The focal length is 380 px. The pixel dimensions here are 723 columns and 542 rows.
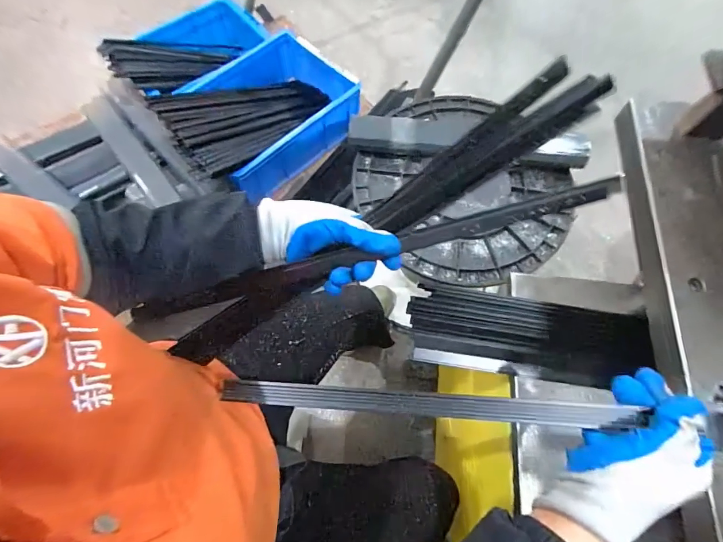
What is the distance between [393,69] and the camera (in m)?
1.878

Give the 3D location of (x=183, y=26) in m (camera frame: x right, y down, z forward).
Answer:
(-0.604, -0.832, 1.298)

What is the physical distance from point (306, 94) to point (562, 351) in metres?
1.116

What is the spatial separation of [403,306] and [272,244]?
2.834ft

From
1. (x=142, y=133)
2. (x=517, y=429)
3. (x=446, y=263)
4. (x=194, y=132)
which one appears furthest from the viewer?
(x=142, y=133)

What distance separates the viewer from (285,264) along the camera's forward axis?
41.0 centimetres

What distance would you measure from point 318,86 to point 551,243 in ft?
2.919

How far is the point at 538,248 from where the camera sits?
81.0cm

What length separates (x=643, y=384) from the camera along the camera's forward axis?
0.302 metres

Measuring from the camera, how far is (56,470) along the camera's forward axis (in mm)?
188

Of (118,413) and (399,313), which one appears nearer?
(118,413)

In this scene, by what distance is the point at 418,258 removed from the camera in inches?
30.88

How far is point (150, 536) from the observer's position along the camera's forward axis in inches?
7.86

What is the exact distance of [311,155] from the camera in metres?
1.192

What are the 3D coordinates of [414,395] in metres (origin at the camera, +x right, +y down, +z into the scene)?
(0.044, 0.104, 0.319)

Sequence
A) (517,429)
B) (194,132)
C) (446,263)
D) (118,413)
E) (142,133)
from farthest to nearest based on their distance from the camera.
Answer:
1. (142,133)
2. (194,132)
3. (446,263)
4. (517,429)
5. (118,413)

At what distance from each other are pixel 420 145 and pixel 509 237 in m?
0.278

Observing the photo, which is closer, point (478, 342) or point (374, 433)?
point (478, 342)

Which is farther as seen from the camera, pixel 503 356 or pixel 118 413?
pixel 503 356

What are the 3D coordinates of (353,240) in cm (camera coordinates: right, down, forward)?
(-0.8, -3.1, 39.0)

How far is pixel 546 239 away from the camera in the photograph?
816 mm

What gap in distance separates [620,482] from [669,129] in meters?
0.473

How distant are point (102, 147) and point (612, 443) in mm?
1357
